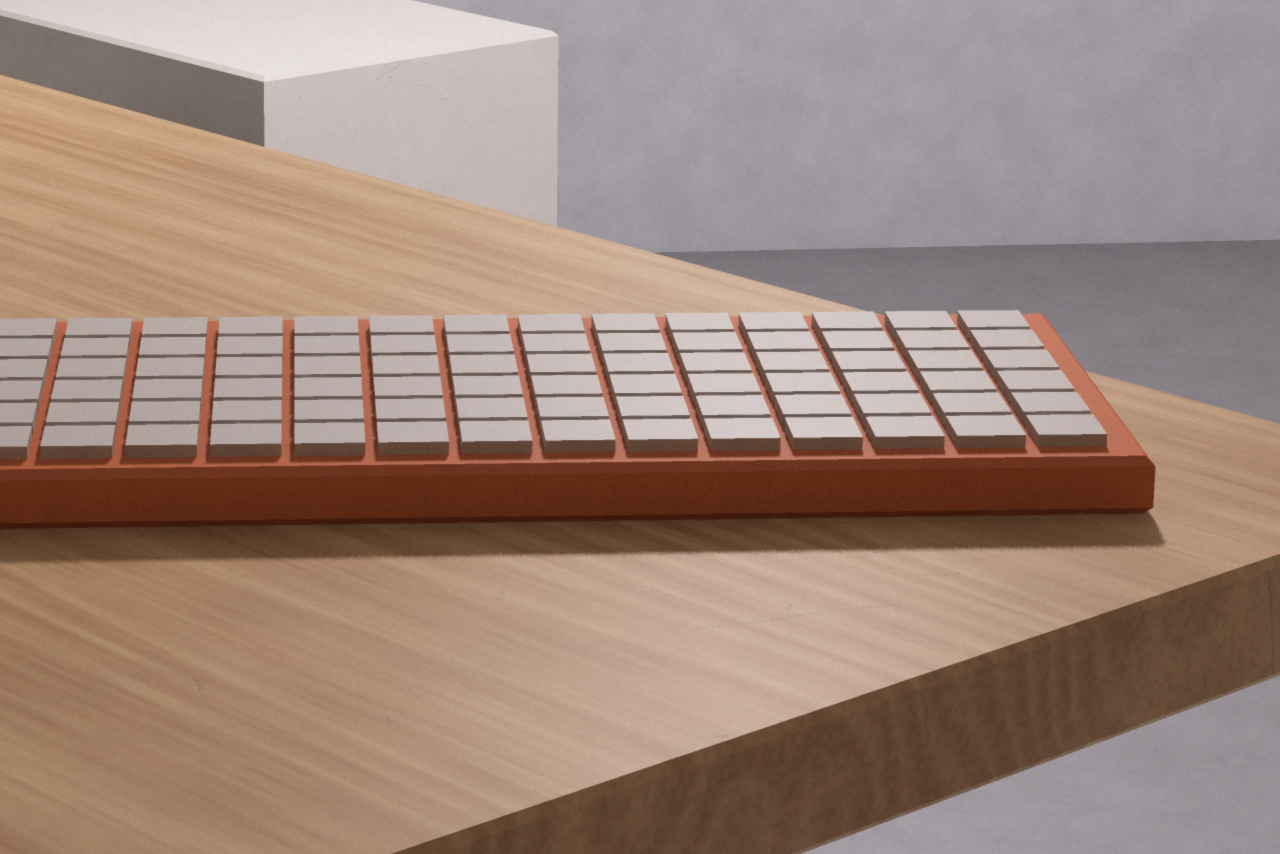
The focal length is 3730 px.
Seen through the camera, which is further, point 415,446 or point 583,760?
point 415,446

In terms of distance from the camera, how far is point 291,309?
40.31 inches

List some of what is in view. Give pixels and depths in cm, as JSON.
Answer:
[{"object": "keyboard", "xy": [553, 420], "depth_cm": 86.6}]

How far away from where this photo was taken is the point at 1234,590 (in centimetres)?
82.2

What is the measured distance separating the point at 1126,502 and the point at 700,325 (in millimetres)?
140

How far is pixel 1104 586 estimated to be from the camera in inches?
31.93

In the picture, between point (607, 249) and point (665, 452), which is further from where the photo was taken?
point (607, 249)

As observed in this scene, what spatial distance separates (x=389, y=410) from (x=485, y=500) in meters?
0.04

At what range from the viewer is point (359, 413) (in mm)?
869

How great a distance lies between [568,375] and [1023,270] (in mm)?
3371

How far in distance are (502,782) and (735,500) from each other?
6.52 inches

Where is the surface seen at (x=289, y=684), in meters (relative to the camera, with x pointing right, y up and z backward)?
(-0.070, -0.051, -0.746)

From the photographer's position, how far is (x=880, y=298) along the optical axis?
13.482 feet

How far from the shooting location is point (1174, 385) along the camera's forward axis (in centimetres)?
379.3

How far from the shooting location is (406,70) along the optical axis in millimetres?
3083

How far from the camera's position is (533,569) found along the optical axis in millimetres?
816

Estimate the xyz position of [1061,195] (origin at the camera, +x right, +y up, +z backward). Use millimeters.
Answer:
(491, 269, -4345)

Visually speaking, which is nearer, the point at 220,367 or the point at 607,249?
the point at 220,367
